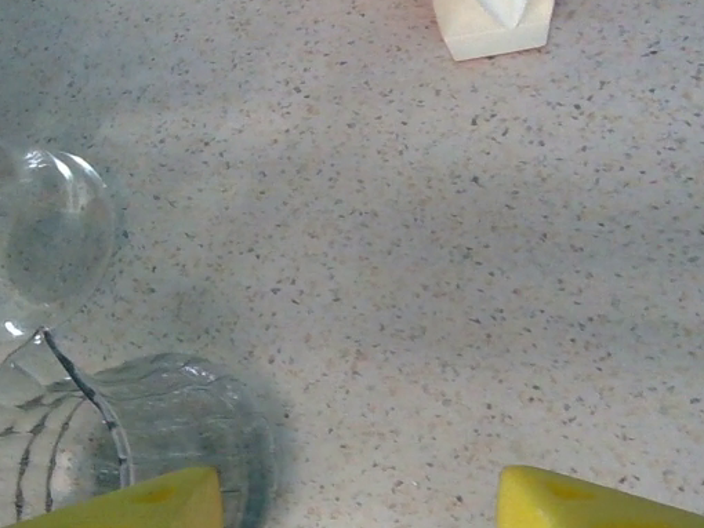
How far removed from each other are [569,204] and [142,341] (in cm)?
21.9

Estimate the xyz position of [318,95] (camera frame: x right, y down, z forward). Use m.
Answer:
(-0.018, -0.090, 0.296)

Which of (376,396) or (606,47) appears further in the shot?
(606,47)

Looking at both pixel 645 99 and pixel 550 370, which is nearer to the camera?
pixel 550 370

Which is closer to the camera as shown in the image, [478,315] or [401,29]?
[478,315]

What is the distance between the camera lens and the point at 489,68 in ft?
0.907

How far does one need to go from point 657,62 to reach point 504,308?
138mm

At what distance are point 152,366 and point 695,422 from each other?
0.242m

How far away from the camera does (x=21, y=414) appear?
18.0 centimetres

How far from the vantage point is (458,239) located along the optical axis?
0.254 m

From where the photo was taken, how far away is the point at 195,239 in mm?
288

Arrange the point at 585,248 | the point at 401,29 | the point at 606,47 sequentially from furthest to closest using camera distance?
the point at 401,29 > the point at 606,47 > the point at 585,248

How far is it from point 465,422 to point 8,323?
256mm

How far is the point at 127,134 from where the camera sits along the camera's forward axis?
0.320 m

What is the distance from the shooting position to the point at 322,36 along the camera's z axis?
30.7cm

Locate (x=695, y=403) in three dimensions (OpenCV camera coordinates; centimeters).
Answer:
(13.6, 5.5, 21.0)

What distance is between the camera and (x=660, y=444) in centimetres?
20.9

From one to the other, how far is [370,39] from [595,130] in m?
0.127

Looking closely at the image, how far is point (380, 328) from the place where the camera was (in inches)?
9.83

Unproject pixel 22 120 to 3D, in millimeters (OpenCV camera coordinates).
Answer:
(-209, -91, 344)

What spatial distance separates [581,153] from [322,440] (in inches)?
6.99

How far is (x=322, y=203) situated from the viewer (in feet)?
0.906

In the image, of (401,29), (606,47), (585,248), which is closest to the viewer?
(585,248)
